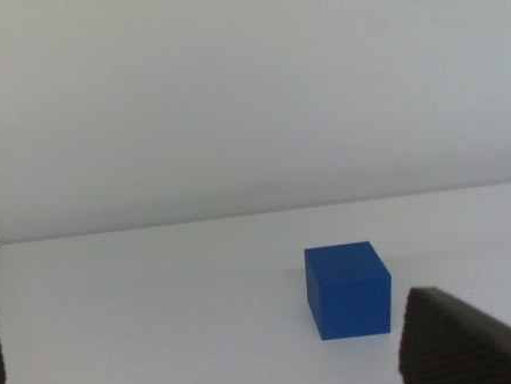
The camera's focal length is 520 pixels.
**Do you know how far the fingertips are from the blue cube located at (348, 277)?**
About 27.7 centimetres straight-line.

